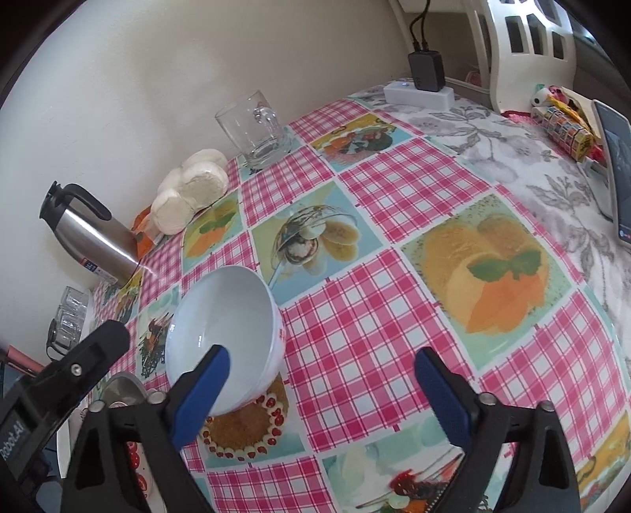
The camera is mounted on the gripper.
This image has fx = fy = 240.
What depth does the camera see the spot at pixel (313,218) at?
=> 0.247 metres.
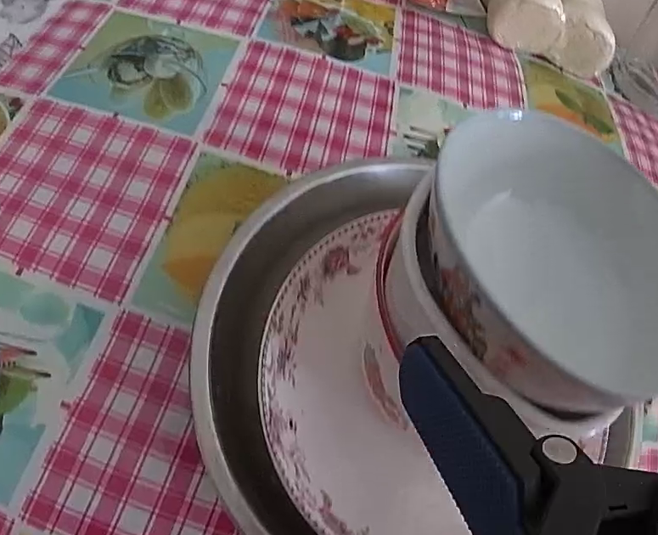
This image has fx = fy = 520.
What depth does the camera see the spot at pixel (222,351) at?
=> 0.201 metres.
